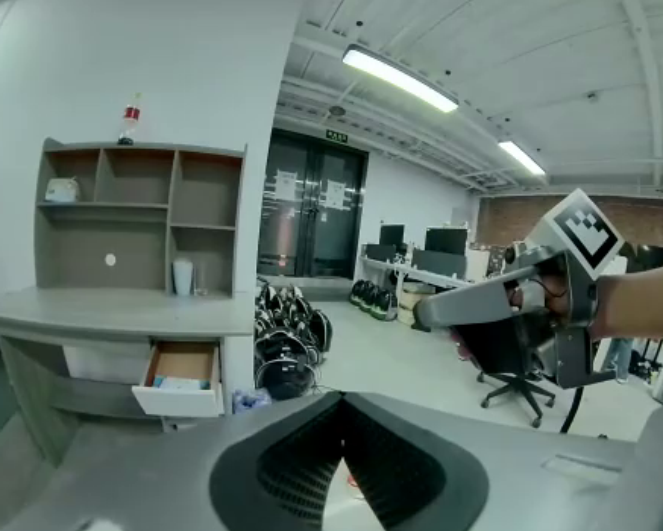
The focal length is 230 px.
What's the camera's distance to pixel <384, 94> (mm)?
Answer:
approx. 2565 mm
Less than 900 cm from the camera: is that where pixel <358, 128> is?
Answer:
yes
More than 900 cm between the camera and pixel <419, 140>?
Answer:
no
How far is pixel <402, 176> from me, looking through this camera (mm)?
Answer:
approx. 4341 mm
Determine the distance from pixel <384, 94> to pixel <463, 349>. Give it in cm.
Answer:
approx. 334.4 cm
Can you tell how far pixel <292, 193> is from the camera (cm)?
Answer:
approx. 376.4 cm
